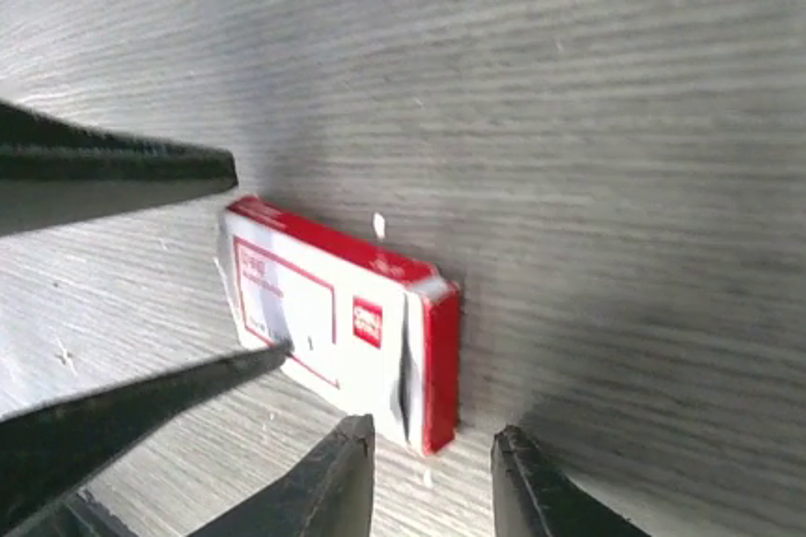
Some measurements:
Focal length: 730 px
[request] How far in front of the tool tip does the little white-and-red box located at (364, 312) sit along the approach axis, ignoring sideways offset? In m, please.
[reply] roughly 0.020 m
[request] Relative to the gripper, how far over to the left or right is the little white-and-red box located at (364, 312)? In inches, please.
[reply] left 0.5 in
